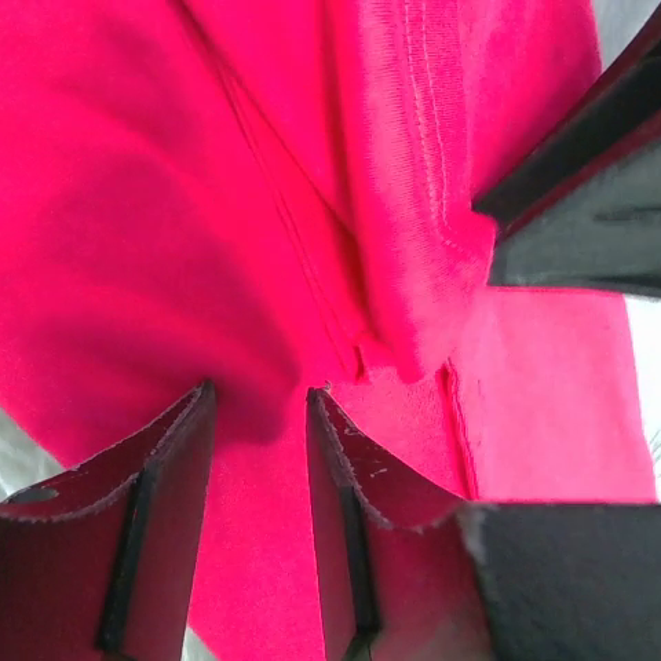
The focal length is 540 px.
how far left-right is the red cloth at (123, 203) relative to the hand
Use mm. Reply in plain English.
My estimate is 31 millimetres left.
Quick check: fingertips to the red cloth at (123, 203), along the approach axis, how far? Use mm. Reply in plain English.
22 millimetres.
